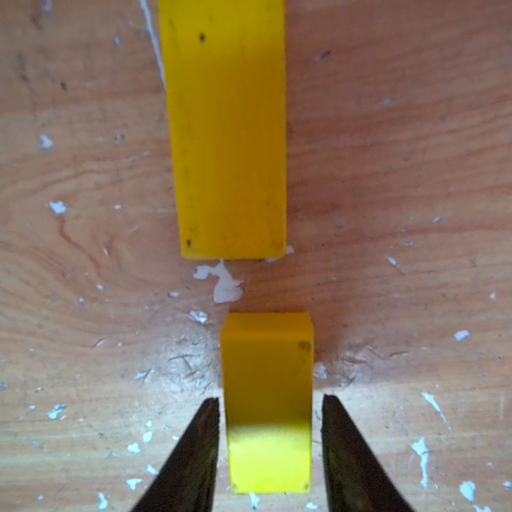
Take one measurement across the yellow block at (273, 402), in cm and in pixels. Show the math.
Real size ≈ 2.5 cm
Edge pixels: (224, 403), (311, 402)
Size in pixels = √((311 − 224)² + (403 − 402)²) = 87 px
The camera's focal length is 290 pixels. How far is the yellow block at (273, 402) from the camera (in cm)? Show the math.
Depth = focal length × real size ÷ size in pixels = 290 × 2.5 ÷ 87 = 8.3 cm
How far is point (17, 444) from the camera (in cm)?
11.6
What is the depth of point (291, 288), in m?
0.10
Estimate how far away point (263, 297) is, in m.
0.10
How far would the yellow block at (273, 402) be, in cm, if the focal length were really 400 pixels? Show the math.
Depth = focal length × real size ÷ size in pixels = 400 × 2.5 ÷ 87 = 11.5 cm
